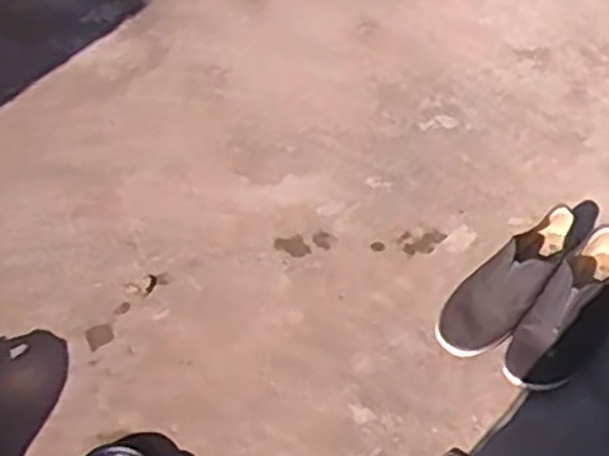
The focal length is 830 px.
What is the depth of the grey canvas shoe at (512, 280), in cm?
117.3
